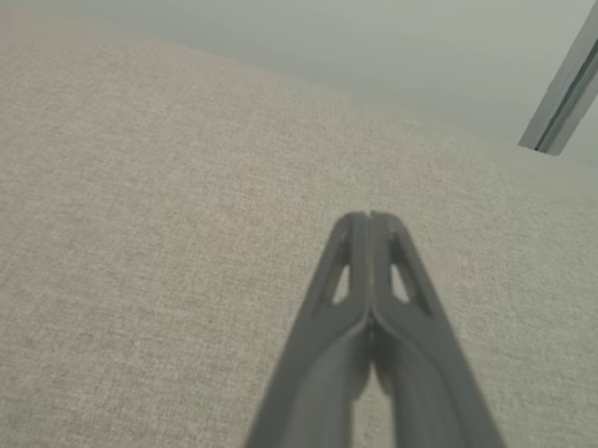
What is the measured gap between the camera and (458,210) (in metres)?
0.34

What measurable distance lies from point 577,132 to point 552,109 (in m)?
0.06

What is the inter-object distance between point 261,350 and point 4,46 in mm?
276

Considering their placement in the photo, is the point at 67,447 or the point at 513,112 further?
the point at 513,112

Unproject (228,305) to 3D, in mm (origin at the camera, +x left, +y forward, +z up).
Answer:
(28, 239, -33)

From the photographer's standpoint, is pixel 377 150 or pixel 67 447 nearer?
pixel 67 447

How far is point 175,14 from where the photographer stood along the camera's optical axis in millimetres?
697

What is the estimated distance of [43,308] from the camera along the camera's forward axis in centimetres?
22.1

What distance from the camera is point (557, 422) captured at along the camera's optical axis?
228mm

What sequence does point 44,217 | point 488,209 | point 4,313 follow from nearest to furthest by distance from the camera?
1. point 4,313
2. point 44,217
3. point 488,209

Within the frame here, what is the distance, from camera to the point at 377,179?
0.34 meters

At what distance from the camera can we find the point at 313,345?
0.08 metres

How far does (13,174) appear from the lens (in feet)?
0.90

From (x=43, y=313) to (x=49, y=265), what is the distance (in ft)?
0.08

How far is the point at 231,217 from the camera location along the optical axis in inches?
11.08

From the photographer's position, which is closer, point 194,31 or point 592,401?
point 592,401

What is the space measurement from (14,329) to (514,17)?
646 mm

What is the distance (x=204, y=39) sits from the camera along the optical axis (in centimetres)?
71.2

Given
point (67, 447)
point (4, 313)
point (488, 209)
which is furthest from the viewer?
point (488, 209)

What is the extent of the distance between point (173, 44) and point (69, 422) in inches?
12.94

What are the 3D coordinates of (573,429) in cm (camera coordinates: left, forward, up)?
(-11.5, 22.7, -8.7)

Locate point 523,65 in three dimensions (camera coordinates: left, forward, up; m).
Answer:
(-0.293, 0.694, 0.207)
